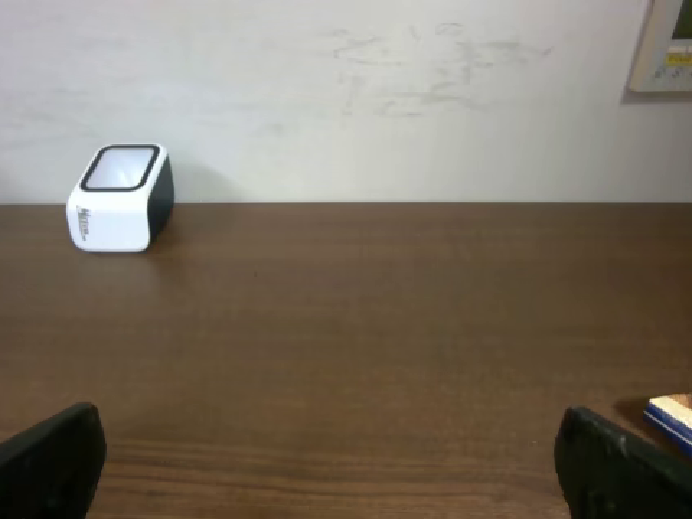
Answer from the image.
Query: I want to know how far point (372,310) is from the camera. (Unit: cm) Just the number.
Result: 41.8
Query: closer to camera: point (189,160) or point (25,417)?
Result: point (25,417)
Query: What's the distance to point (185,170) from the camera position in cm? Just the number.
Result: 61.6
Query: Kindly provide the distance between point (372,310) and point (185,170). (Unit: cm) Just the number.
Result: 35.1
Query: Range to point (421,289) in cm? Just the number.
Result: 44.9
